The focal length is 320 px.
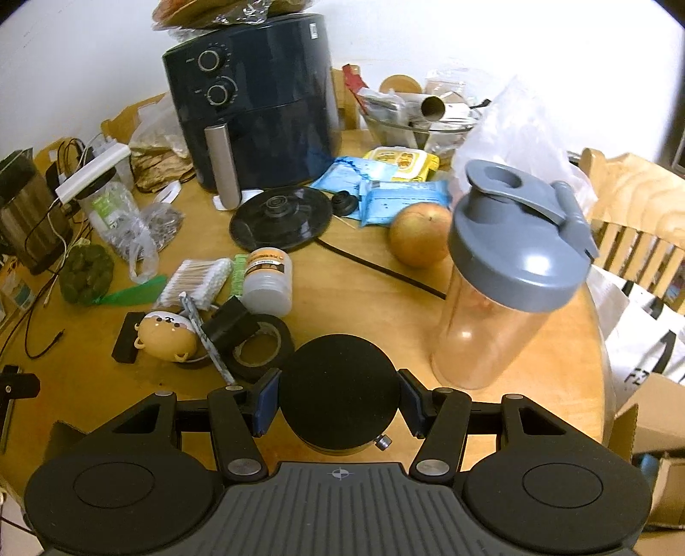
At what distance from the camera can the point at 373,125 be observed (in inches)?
17.86

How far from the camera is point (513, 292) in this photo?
134mm

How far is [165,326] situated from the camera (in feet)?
0.917

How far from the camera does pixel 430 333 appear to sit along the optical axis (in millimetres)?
314

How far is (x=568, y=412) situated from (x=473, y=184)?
24.9cm

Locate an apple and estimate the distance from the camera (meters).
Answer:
[420, 235], 0.335 meters

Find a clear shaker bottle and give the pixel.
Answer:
(505, 278)

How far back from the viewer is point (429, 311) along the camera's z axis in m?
0.331

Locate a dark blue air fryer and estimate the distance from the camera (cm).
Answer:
(253,102), 36.4 cm

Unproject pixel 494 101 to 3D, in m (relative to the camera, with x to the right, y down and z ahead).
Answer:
(0.193, -0.245, 0.310)

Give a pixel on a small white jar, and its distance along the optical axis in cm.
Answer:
(268, 280), 30.4 cm

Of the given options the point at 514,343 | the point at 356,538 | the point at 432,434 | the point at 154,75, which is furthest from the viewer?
the point at 154,75

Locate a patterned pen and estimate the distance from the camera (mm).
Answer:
(205, 337), 288 mm

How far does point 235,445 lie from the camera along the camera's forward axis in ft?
0.216

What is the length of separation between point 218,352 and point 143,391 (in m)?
0.109

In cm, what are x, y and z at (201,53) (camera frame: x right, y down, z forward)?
(-17.3, -31.0, 29.0)

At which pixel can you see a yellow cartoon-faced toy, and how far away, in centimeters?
(165, 337), 27.5 centimeters

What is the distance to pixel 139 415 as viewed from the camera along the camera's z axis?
7.2cm

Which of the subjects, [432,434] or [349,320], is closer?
[432,434]

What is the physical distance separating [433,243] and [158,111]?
0.620m

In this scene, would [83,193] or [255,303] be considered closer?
[255,303]

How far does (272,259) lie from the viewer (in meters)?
0.319

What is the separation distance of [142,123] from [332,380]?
27.72 inches
